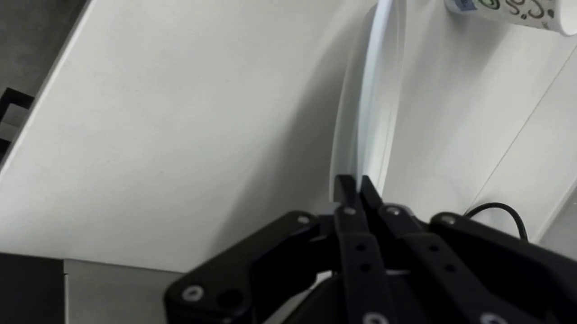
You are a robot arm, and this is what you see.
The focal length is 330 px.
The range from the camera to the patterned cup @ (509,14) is 0.29 meters.
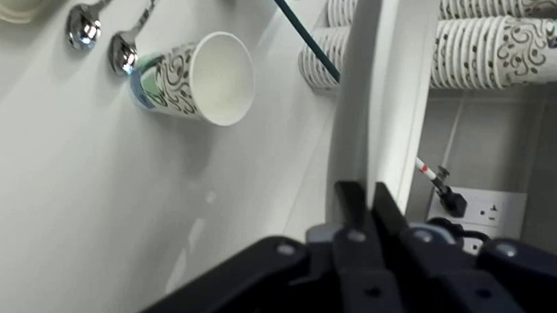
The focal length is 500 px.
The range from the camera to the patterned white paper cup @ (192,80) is 0.44 meters.
